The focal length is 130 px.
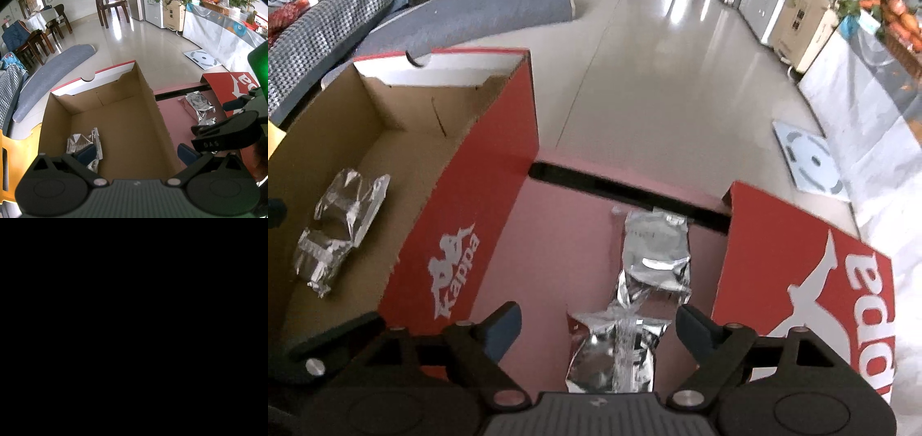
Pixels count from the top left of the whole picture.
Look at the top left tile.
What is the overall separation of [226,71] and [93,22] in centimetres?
259.4

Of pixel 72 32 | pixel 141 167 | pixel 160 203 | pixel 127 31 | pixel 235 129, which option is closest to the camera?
pixel 160 203

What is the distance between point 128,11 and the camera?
6.217 ft

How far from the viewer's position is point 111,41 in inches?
47.94

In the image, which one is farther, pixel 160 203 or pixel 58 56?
pixel 58 56

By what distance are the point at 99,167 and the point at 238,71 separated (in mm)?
1003

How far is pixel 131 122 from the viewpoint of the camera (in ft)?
1.035

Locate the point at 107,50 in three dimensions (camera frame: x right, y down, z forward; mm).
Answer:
(-290, -634, 1086)

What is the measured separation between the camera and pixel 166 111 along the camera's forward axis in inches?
12.63

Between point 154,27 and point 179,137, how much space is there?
1.644m

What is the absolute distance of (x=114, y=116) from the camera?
1.088 ft

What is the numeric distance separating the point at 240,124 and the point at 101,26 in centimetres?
235.9

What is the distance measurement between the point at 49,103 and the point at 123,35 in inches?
54.92

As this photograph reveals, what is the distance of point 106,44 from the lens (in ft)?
3.881

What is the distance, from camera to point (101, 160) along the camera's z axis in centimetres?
27.0

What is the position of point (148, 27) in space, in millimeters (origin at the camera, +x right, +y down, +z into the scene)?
(155, -1190, 1374)

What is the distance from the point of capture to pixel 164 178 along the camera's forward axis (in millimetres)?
230

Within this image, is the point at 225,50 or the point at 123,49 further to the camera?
the point at 123,49

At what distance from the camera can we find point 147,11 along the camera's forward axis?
1325 mm

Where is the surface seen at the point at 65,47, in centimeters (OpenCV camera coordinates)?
(-106.7, -99.9, 141.7)

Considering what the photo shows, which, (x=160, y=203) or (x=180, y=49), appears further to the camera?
(x=180, y=49)

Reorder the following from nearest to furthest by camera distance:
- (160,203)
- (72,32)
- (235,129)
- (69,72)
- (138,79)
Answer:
(160,203) → (235,129) → (138,79) → (69,72) → (72,32)

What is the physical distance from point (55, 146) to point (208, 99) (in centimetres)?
42.5
